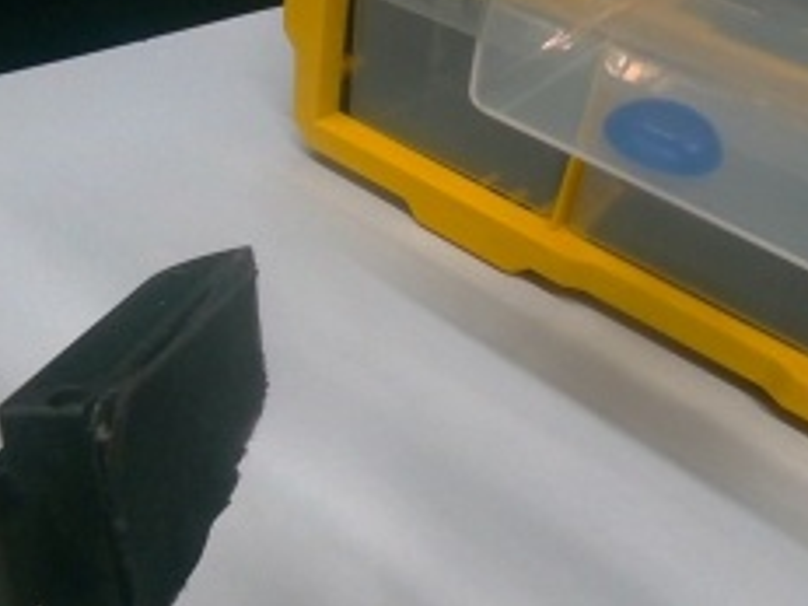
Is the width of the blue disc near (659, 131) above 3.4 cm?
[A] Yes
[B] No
[B]
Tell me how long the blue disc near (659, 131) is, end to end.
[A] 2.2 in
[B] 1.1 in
[B]
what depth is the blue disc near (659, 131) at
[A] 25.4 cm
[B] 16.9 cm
[B]
